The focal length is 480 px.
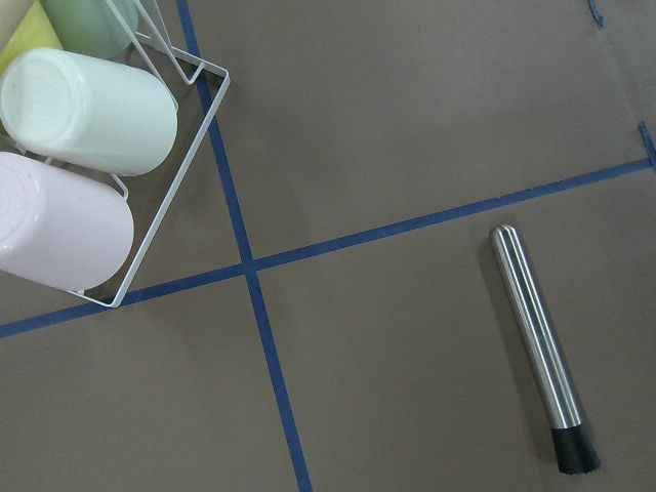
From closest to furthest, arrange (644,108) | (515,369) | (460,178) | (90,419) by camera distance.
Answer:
(90,419), (515,369), (460,178), (644,108)

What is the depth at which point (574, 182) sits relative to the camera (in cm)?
44.7

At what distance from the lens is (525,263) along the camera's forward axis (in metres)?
0.41

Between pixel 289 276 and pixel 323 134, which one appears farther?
pixel 323 134

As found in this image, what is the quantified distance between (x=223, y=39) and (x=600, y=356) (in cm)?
44.4

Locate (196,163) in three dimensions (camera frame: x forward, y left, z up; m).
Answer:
(0.420, 0.116, 0.075)

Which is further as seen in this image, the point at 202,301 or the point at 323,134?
the point at 323,134

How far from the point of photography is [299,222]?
41.8 centimetres

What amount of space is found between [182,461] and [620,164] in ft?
1.55

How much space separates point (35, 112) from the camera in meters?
0.26

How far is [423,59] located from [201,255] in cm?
27.9

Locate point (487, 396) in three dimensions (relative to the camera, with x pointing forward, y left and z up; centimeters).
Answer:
(40.3, -13.4, -12.5)

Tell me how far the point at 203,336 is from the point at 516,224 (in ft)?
0.96

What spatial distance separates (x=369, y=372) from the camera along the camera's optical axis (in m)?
0.40

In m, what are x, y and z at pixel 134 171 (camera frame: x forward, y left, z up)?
(0.324, 0.131, 0.052)

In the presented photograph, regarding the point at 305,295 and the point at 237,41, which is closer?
the point at 305,295

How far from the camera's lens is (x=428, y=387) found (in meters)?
0.40

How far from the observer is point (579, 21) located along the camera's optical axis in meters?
0.48

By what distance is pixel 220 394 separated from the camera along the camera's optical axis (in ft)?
1.26

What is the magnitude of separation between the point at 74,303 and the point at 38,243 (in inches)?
6.28

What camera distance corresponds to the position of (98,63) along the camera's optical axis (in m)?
0.28

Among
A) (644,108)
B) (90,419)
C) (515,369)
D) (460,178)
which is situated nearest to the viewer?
(90,419)

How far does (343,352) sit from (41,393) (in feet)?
0.79
